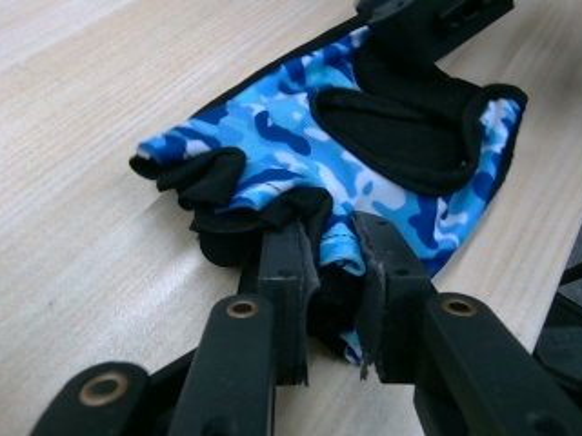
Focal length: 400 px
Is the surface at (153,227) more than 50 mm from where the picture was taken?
yep

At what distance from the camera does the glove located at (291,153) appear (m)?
roughly 0.091 m

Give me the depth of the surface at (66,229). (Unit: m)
roughly 0.112 m

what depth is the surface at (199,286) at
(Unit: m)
roughly 0.110 m

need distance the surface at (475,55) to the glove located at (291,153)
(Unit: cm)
roughly 13.6 cm

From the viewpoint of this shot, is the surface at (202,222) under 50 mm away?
nope

